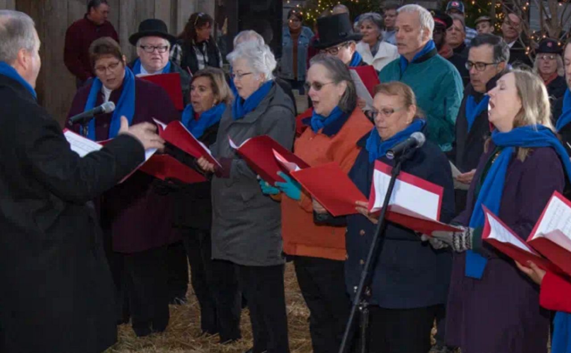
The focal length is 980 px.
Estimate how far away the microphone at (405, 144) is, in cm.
444.9
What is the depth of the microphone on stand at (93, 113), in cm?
506.6
